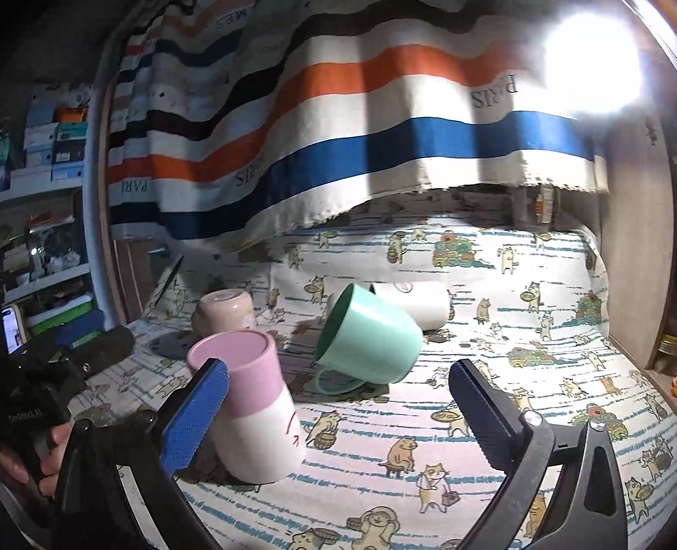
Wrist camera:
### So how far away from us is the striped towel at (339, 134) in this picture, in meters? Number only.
0.364

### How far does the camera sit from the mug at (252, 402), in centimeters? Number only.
14.6

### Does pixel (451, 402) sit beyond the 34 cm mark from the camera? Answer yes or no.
no

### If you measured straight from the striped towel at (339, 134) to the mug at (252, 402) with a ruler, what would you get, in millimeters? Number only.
368

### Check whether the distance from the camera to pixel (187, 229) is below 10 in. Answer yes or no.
no

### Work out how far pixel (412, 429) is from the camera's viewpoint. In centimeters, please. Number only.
20.3

